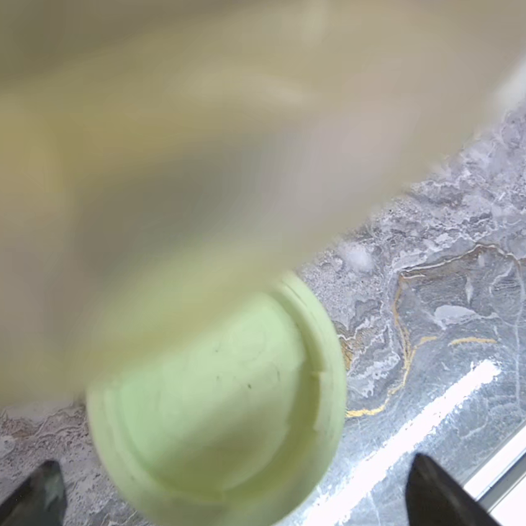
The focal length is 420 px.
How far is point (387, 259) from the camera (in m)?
0.28
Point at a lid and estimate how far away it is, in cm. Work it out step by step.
Position in the image: (215, 424)
Edges: (119, 491), (344, 362)
Apparent size = √((344 - 119)² + (491 - 362)²) = 259 px
Actual size ≈ 7.6 cm
Distance = focal length × actual size / apparent size = 420 × 7.6 / 259 = 12.3 cm
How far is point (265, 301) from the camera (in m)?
0.14
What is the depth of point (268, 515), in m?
0.12
